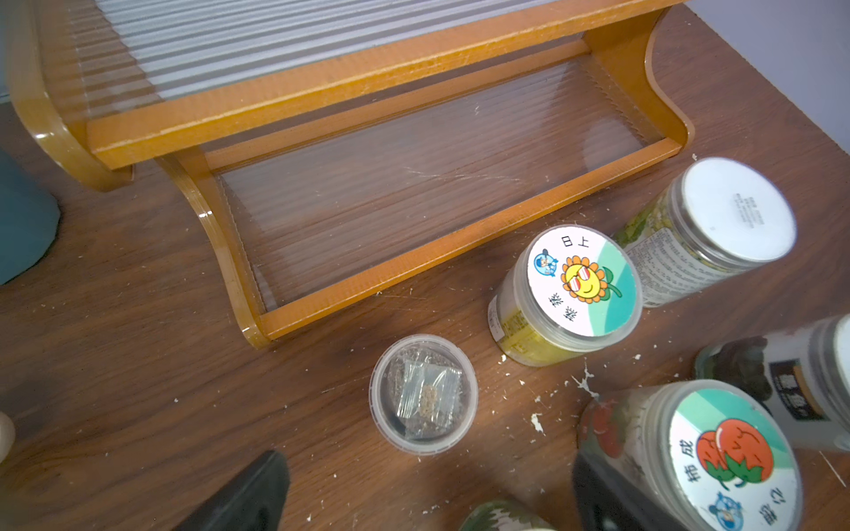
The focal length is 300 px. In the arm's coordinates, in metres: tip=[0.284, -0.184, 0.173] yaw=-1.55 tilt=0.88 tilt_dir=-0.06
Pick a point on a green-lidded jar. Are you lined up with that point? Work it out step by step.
Green-lidded jar: at (565, 305)
Going straight down, the gripper lands at: (411, 442)
Error right in the image ≈ 0.098 m
Error up in the image ≈ 0.075 m
Image right, in the arm's axes = (cos(yaw), sin(yaw)) = (cos(-1.55), sin(-1.55)) = (0.021, -1.000)
Image up, in the arm's axes = (-sin(yaw), cos(yaw)) = (1.000, 0.021)
Move = error right · image right + error up · image up = 0.098 · (0.021, -1.000) + 0.075 · (1.000, 0.021) = (0.077, -0.096) m
Target = tip + move = (0.284, -0.184) + (0.077, -0.096) = (0.361, -0.280) m
Distance to move = √(0.077² + (-0.096)²) = 0.123 m
Lined up (within 0.02 m)? 0.123 ≥ 0.02, so no
